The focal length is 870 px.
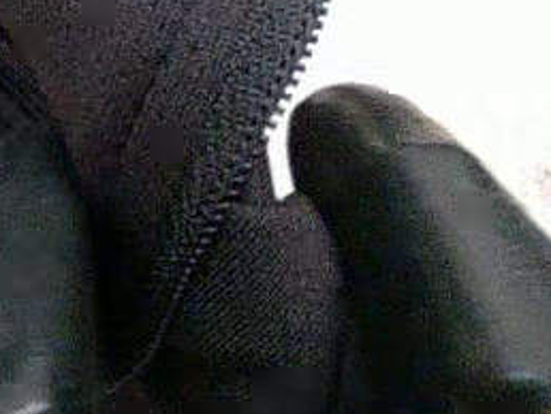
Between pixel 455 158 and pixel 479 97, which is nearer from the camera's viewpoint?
pixel 455 158

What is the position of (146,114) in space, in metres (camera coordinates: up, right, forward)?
(0.008, -0.011, 0.069)

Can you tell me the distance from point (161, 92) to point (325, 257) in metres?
0.021

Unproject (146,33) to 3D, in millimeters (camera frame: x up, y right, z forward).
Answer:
(14, -10, 69)

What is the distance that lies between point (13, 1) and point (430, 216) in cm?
3.9

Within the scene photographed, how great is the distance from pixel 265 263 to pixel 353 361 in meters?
0.012

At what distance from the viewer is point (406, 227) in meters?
0.071

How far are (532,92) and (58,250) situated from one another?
0.862 m

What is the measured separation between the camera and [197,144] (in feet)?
0.230

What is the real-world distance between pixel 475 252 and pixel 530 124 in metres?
0.832

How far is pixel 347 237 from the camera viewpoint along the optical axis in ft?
0.254

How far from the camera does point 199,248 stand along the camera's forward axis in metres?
0.073

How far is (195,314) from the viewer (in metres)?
0.077

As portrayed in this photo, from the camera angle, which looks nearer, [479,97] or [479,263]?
[479,263]

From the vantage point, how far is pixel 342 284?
0.257 ft

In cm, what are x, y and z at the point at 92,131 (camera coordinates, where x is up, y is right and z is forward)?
(0.6, -1.5, 7.0)

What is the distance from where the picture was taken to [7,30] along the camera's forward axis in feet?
0.244

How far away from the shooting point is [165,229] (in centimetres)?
7.2

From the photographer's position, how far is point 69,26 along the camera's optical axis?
0.071 meters

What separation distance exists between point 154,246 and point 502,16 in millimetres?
886
